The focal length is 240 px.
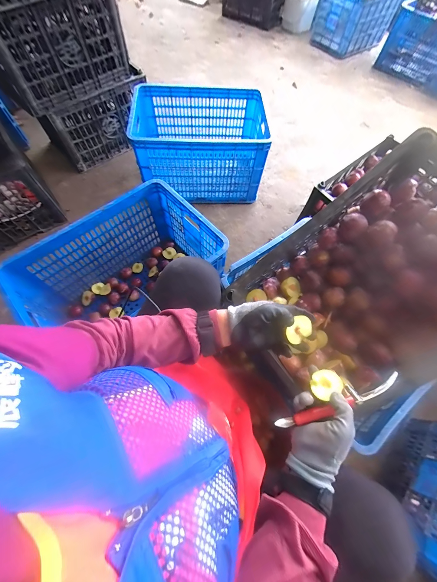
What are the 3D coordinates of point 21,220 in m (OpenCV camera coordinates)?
(-0.763, -0.274, 0.927)

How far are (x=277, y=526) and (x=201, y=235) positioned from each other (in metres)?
0.679

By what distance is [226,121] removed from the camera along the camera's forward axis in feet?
3.733

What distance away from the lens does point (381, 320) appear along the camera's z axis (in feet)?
1.759

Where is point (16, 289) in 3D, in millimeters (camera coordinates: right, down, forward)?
(-566, -3, 670)

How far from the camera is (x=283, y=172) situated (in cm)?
112.9

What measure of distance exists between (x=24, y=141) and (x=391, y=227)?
1.450 metres

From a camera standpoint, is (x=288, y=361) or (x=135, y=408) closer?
(x=135, y=408)

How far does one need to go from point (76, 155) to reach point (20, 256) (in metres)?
0.650

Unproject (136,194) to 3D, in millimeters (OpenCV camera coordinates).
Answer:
(-253, -295, 733)

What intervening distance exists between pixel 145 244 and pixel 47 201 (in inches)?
15.64

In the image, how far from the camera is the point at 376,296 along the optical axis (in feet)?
1.725

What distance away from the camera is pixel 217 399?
532 millimetres

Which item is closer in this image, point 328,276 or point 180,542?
point 180,542

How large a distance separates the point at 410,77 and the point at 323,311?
6.565 ft

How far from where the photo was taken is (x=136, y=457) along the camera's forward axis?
207 mm

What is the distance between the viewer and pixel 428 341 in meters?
0.477

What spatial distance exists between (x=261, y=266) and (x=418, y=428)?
2.528ft

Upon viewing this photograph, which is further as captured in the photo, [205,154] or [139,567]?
[205,154]

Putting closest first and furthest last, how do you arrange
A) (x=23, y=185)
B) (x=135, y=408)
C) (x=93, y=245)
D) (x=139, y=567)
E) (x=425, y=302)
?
(x=139, y=567) → (x=135, y=408) → (x=425, y=302) → (x=93, y=245) → (x=23, y=185)

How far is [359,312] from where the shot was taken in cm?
57.1

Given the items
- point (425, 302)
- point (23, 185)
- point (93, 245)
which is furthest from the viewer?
point (23, 185)

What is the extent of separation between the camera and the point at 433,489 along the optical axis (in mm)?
599
